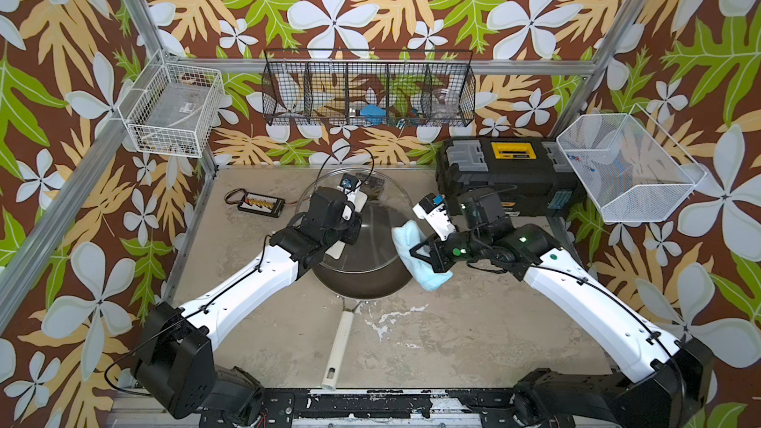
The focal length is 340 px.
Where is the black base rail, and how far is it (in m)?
(297, 407), 0.763 m
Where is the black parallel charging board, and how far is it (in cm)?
(253, 202), 110.8 cm
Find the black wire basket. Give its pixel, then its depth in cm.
(349, 87), 99.1 cm
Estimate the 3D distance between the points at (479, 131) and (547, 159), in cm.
23.6
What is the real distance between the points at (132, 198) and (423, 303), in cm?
77.9
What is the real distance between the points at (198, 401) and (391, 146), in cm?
93.6
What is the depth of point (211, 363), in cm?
43.9
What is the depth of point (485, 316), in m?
0.899
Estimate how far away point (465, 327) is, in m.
0.879
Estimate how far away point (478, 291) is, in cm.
93.9
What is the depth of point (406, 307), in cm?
90.7
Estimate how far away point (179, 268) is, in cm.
104.1
